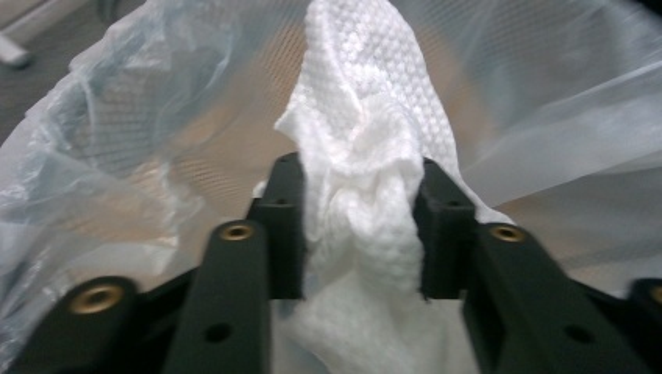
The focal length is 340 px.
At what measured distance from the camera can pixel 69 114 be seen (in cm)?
9.7

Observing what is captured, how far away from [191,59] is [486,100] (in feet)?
0.452

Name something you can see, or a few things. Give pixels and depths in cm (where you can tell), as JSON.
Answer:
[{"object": "liner", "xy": [141, 141], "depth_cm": 12.0}, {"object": "towel", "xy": [375, 117]}]

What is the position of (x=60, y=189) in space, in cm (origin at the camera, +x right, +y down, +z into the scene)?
(-7.1, 0.1, 8.8)

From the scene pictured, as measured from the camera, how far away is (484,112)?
174 mm

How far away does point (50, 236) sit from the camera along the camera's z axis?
0.085 meters

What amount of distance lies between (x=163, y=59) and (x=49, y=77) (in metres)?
1.485

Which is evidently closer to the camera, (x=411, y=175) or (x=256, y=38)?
(x=411, y=175)

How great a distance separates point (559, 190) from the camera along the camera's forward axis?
15.5cm

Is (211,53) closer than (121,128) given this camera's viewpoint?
No

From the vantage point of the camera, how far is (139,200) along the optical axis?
0.372 feet

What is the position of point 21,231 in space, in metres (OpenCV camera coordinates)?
(-0.073, 0.010, 0.079)

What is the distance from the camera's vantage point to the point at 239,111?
0.161 meters

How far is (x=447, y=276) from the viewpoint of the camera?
84 mm

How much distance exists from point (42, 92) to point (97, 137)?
1461 millimetres

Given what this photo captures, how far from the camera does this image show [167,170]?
0.434 ft

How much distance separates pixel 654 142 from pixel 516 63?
60mm

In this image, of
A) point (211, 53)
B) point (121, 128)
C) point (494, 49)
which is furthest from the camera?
point (494, 49)
